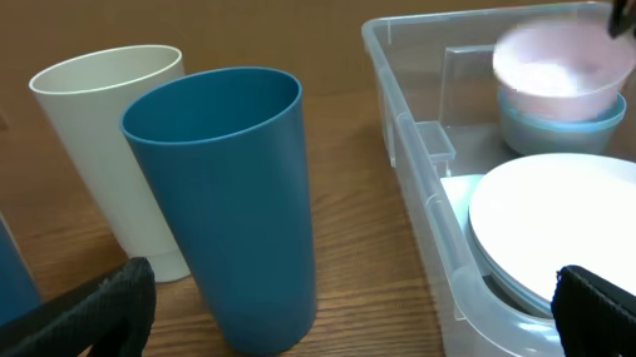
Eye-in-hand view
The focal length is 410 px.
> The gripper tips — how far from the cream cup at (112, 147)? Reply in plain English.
The gap from the gripper tips to the cream cup at (112, 147) is around 21.5 centimetres.
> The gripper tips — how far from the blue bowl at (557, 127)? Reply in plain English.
The gap from the gripper tips to the blue bowl at (557, 127) is around 33.3 centimetres.
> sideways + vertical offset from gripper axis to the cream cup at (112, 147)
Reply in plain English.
The alignment correction needed for the cream cup at (112, 147) in the tool frame is 15.0 centimetres left and 4.3 centimetres down.
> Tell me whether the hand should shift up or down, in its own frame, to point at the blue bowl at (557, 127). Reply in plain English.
In the gripper's frame, the vertical direction toward the blue bowl at (557, 127) is down.
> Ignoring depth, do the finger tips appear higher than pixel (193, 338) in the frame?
Yes.
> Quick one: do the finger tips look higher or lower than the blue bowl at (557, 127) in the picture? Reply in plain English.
In the picture, the finger tips appear lower than the blue bowl at (557, 127).
